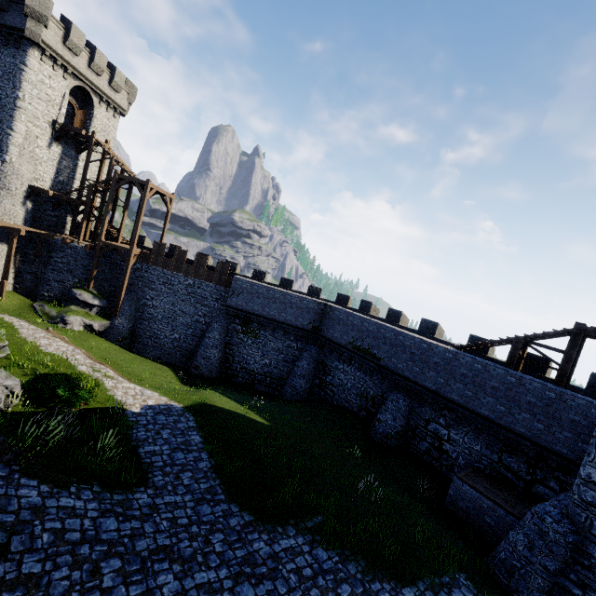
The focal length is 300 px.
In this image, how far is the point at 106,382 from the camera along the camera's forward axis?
15.6 meters

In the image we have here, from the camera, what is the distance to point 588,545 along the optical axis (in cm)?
955

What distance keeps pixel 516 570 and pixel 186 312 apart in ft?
81.8

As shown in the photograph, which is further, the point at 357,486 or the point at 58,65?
the point at 58,65

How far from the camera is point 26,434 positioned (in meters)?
9.80

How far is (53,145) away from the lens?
26.4 m

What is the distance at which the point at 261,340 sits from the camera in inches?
1012

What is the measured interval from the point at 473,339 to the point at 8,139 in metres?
37.6

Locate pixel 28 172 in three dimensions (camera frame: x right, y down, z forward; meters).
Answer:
(-22.35, -10.38, 24.70)

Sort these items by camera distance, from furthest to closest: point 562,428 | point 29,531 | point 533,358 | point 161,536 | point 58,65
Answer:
point 58,65, point 533,358, point 562,428, point 161,536, point 29,531

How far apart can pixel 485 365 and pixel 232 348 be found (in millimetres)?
18773

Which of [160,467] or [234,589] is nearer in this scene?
[234,589]

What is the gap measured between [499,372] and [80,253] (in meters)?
31.9

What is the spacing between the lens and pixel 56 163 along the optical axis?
2711 centimetres

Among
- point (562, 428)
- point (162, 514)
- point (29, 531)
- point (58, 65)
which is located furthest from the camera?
point (58, 65)

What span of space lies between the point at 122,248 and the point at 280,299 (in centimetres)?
1417

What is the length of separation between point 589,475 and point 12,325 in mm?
29420

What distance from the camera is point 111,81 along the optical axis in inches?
1151

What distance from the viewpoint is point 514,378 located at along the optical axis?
14.3 meters

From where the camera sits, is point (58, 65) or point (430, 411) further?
point (58, 65)

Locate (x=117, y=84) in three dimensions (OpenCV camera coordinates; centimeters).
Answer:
(-1802, -2137, 2980)

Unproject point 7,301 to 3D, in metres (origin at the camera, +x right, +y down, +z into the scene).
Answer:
(-23.12, 0.26, 23.75)

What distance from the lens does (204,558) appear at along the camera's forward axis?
8.00 metres
